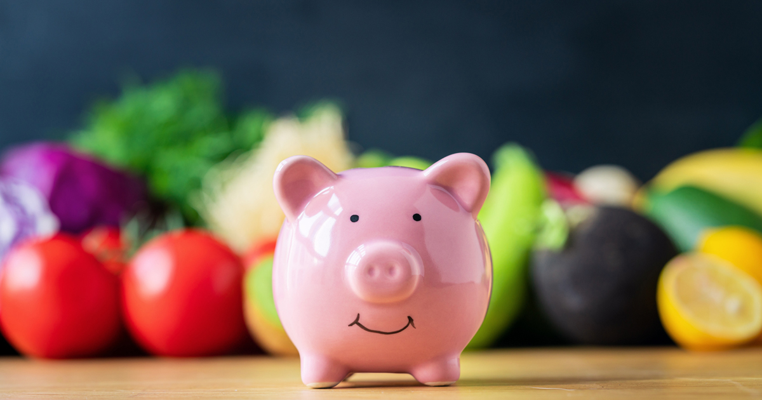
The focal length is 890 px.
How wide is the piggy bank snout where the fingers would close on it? 30mm
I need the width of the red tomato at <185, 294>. 76mm
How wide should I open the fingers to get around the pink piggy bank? 90mm
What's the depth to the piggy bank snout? 356mm
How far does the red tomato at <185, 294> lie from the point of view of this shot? 522mm
